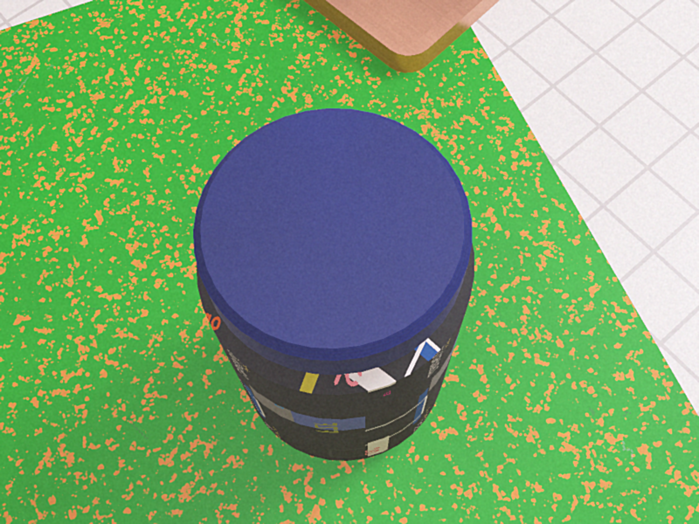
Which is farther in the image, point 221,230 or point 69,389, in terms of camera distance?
point 69,389

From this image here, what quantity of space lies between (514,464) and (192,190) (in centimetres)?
15.2

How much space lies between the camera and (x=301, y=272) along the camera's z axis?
6.95 inches

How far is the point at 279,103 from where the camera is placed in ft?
1.071

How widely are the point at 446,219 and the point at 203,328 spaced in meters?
0.135

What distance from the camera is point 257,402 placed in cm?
23.2

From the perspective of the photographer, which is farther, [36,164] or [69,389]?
[36,164]

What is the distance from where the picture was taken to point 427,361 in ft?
0.622

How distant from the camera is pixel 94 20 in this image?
344 millimetres

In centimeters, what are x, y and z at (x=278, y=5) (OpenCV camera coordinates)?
(-3.0, -10.7, 34.6)

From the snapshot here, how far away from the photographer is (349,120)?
191mm

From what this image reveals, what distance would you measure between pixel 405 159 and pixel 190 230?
13.9cm

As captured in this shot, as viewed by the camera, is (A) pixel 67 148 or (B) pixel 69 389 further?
(A) pixel 67 148

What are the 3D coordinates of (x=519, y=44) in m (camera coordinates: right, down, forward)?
(0.069, -0.088, 0.336)

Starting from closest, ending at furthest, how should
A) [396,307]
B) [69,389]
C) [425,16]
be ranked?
[396,307] < [69,389] < [425,16]

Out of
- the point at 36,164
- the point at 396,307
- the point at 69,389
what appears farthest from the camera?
the point at 36,164

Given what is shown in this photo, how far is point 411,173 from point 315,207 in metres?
0.023

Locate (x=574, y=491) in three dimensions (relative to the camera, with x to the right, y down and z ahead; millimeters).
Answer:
(72, 74, 266)

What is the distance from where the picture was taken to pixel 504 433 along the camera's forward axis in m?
0.274

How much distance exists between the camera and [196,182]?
31.3 cm

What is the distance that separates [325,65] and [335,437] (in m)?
0.164

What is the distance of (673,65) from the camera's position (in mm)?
330

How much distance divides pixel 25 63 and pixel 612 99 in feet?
0.774
